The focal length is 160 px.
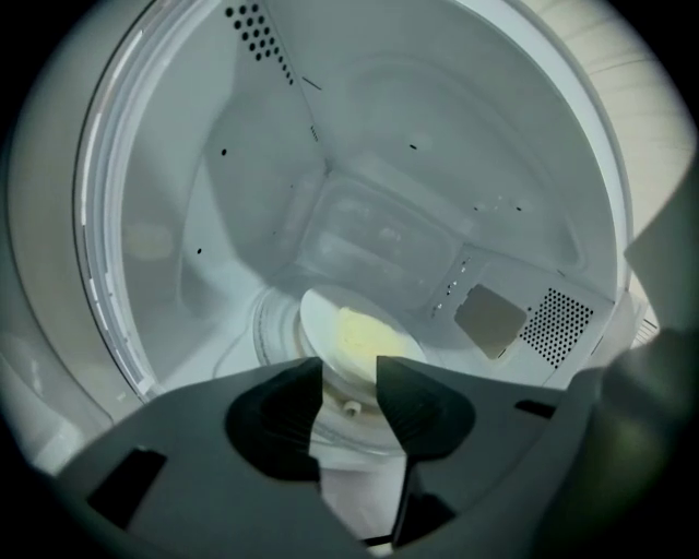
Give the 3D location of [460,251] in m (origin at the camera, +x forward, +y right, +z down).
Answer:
(0.271, 0.201, -0.047)

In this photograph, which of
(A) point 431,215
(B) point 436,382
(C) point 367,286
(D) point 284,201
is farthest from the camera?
(C) point 367,286

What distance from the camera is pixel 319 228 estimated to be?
254 mm

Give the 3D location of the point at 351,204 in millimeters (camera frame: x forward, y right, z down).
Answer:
(240, -1, -111)

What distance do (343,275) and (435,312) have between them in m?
0.19

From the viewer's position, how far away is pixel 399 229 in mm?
257

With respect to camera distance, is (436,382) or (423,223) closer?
(436,382)

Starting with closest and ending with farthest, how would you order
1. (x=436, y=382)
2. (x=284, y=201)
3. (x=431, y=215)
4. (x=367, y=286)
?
(x=436, y=382) < (x=284, y=201) < (x=431, y=215) < (x=367, y=286)

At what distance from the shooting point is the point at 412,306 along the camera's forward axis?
1.043ft

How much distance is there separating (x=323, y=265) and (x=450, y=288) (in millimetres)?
232

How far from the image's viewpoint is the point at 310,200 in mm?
218

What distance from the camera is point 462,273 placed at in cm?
25.8

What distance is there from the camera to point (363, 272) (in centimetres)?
28.6

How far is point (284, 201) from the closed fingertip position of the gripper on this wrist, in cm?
16.8

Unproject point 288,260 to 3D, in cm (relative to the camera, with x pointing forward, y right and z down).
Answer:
(24.6, -9.7, -2.6)

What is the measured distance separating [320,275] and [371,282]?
0.300ft

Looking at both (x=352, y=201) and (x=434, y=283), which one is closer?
(x=352, y=201)

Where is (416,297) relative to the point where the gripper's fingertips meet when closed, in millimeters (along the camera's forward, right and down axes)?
(200, 120, -13)

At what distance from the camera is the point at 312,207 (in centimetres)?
23.4

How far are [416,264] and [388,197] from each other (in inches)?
4.99

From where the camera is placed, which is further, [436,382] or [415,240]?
[415,240]

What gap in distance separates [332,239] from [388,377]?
0.717ft

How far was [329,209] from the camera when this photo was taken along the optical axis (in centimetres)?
24.2

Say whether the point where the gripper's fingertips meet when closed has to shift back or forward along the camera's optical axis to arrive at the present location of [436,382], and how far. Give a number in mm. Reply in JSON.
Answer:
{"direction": "back", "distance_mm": 56}

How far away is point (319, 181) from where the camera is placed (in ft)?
0.68

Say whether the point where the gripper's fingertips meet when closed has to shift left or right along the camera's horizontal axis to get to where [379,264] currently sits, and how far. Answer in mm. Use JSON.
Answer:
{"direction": "right", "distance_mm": 40}

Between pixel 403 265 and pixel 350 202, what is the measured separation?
0.461ft
